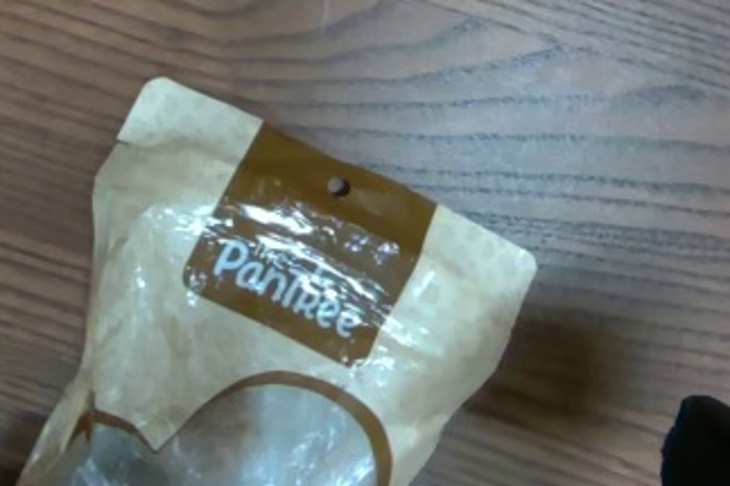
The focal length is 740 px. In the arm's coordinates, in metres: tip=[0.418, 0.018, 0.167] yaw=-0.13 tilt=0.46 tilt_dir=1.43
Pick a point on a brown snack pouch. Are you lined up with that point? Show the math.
Brown snack pouch: at (306, 301)
Spot straight below the gripper: (307, 271)
Error right in the image: about 0.000 m
Error up in the image: about -0.010 m
Image right, in the arm's axes = (cos(yaw), sin(yaw)) = (cos(-0.13), sin(-0.13)) = (0.992, -0.130)
Image up, in the arm's axes = (-sin(yaw), cos(yaw)) = (0.130, 0.992)
Move = error right * image right + error up * image up = 0.000 * (0.992, -0.130) + (-0.010) * (0.130, 0.992) = (-0.001, -0.010) m
New position = tip + move = (0.418, 0.018) + (-0.001, -0.010) = (0.417, 0.008) m
Distance to move = sqrt((-0.001)^2 + (-0.010)^2) = 0.010 m
Lined up (within 0.02 m)? 0.010 < 0.02, so yes
